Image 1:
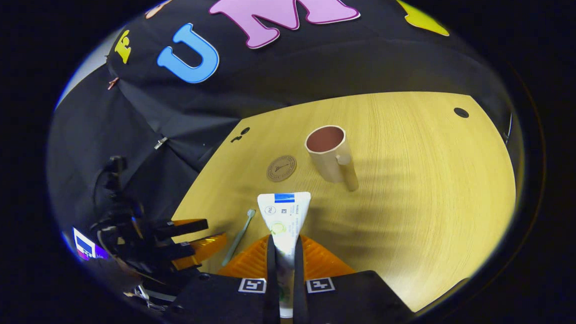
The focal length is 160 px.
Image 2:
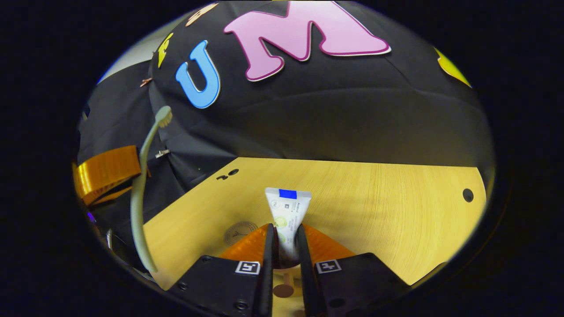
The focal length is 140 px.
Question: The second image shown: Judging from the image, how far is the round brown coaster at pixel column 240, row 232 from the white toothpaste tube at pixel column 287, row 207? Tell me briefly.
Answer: Straight line: 21.7 centimeters.

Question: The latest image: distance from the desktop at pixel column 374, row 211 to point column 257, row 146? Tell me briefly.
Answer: About 49.8 centimeters apart.

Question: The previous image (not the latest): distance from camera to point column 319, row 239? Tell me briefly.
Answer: About 24.7 centimeters from the camera.

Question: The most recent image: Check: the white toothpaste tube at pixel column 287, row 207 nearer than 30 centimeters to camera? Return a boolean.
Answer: True

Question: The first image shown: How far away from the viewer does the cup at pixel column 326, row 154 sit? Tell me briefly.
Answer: Approximately 26.3 centimeters.

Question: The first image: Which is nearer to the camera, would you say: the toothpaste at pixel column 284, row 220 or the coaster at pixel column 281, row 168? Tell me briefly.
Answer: Should be the toothpaste.

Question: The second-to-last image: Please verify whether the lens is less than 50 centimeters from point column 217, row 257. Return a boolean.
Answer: True

